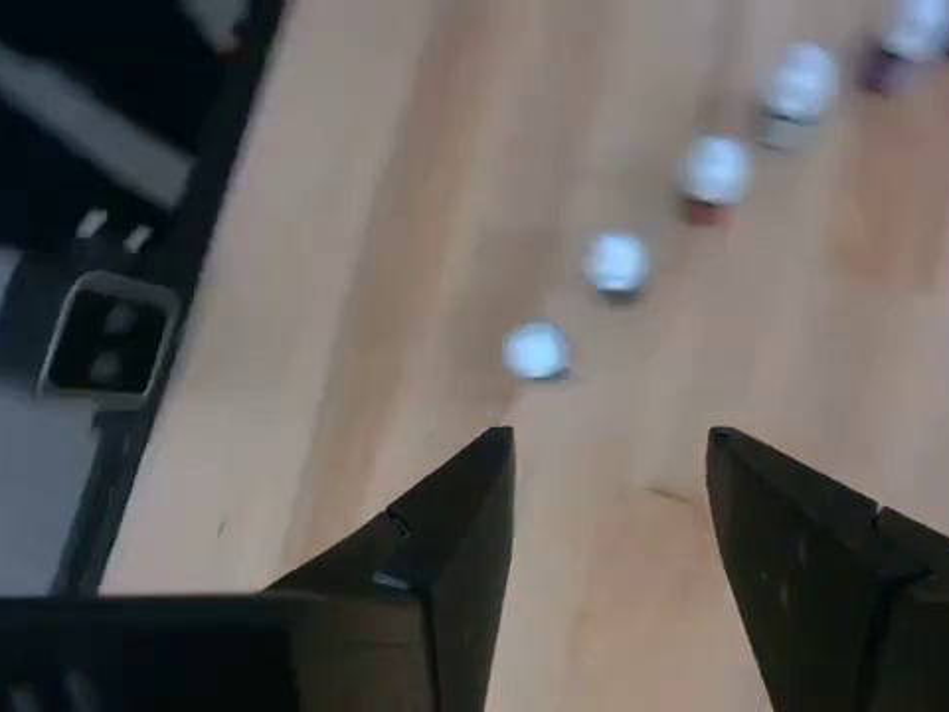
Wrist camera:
Tell me the width of the small bottle at (x=799, y=91) in the real world. About 2.1 cm
